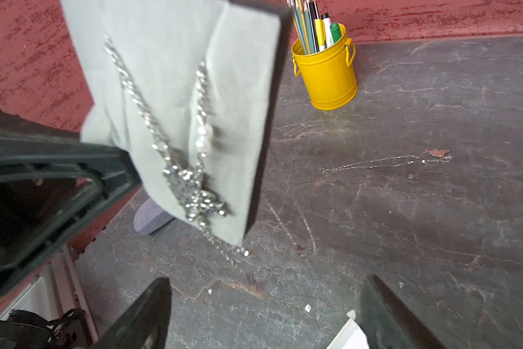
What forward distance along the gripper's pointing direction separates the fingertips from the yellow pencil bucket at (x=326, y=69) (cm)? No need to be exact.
38
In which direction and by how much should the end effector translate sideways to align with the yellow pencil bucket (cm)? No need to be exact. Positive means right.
11
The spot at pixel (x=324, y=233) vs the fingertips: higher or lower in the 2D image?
higher
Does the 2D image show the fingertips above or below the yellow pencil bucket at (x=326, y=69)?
below
